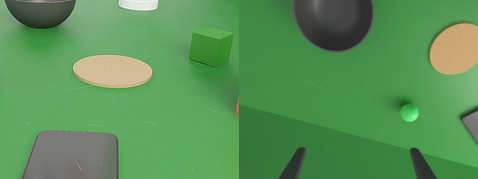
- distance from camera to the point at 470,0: 12.0 inches
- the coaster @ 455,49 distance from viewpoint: 13.6 inches
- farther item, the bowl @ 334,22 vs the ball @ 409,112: The ball
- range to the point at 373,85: 15.7 inches
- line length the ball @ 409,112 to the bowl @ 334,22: 9.5 inches
